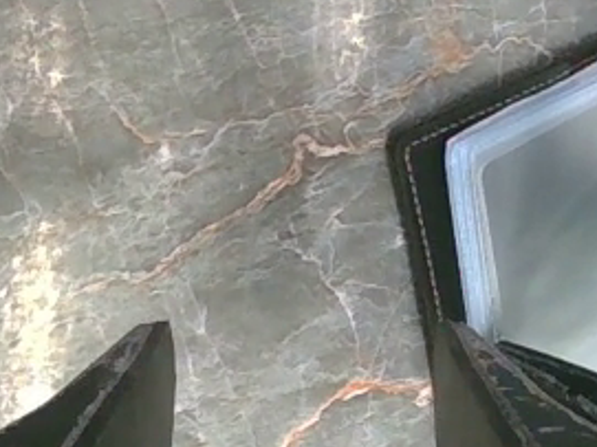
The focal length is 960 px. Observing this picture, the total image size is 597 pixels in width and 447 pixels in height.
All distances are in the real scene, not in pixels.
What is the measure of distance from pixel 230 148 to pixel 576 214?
10.7cm

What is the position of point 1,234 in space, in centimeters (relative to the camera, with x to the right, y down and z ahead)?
(-5.8, 0.2, 18.7)

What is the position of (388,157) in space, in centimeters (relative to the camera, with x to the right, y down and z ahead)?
(2.2, -1.6, 23.3)

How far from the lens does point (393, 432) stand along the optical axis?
256 millimetres

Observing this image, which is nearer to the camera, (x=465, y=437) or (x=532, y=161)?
(x=465, y=437)

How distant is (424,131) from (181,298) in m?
0.072

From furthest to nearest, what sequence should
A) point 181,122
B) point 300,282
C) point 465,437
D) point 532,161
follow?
point 532,161 > point 300,282 > point 181,122 > point 465,437

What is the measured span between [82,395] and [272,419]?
0.126 m

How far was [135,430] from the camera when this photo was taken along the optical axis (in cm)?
11.2

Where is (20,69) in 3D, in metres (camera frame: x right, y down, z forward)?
(-0.052, -0.029, 0.181)

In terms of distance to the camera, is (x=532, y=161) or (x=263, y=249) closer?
(x=263, y=249)

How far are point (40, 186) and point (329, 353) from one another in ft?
0.282

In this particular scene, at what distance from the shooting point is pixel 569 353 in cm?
27.6

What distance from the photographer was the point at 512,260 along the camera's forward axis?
0.254 meters

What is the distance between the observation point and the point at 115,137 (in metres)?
0.195

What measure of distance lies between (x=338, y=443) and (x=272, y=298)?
0.048 metres

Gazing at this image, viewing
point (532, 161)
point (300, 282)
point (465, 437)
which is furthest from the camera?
point (532, 161)

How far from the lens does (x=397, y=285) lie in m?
0.244

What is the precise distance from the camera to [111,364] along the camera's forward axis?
4.87 inches

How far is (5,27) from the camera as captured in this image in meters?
0.178

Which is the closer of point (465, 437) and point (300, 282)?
point (465, 437)

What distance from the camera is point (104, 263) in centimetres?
20.0

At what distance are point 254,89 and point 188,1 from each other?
0.025 metres
